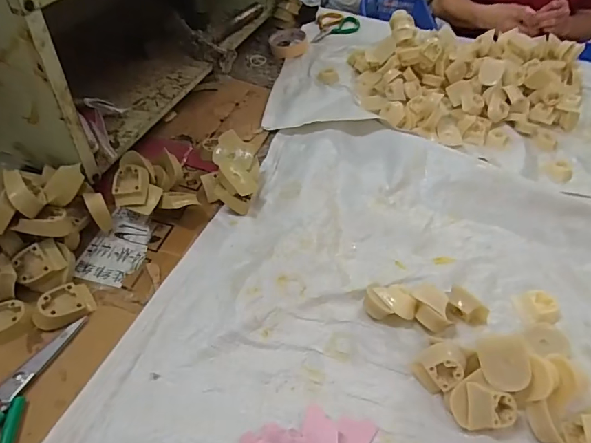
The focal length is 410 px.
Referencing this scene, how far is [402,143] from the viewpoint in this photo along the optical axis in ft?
2.10

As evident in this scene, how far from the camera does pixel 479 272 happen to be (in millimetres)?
520

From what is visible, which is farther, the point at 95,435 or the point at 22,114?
the point at 22,114

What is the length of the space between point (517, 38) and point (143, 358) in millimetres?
832

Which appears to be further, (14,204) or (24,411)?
(14,204)

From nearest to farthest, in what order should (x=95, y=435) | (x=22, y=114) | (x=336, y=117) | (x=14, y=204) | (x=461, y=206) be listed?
(x=95, y=435) → (x=14, y=204) → (x=22, y=114) → (x=461, y=206) → (x=336, y=117)

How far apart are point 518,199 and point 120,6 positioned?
683 mm

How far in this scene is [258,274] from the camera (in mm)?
471

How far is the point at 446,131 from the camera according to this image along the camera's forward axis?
0.72 meters

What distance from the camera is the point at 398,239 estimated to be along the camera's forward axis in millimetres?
541

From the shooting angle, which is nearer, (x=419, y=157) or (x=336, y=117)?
(x=419, y=157)

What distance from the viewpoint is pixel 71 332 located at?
419 millimetres

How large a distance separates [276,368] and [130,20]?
0.61 meters

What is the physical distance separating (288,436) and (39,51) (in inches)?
16.72

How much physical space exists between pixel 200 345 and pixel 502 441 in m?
0.31

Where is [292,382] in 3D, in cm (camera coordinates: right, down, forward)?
(-0.3, 16.2, 41.1)

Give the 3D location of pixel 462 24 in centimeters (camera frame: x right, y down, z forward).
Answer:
(44.0, -51.8, 107.4)

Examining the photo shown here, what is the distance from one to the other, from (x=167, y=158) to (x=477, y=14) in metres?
0.91

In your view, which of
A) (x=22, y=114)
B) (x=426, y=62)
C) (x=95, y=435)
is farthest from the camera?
(x=426, y=62)

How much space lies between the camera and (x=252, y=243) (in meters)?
0.51

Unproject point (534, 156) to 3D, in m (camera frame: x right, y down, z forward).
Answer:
(0.409, -0.111, 0.697)

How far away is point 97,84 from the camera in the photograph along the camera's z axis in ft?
2.12

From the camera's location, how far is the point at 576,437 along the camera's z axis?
36.9 centimetres
